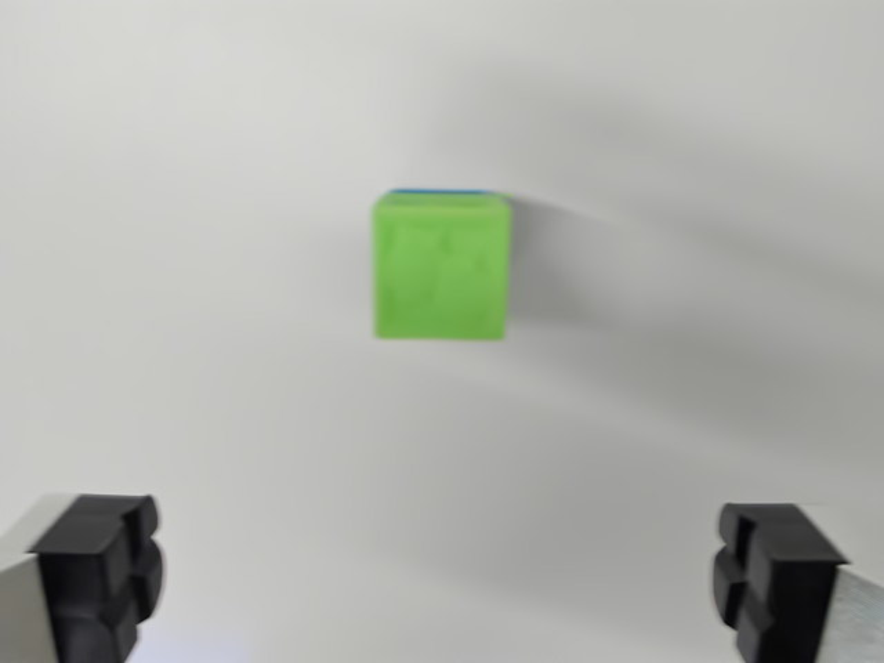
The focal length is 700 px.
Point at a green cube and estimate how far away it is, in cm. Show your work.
Pixel: (439, 241)
Endpoints: (375, 263), (508, 266)
Size in pixels = √((508 − 375)² + (266 − 263)²) = 133 px
Real size ≈ 5.2 cm
Depth = focal length × real size ÷ size in pixels = 700 × 5.2 ÷ 133 = 27.4 cm
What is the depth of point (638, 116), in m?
0.357
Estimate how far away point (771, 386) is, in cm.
39.8
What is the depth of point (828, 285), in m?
0.380
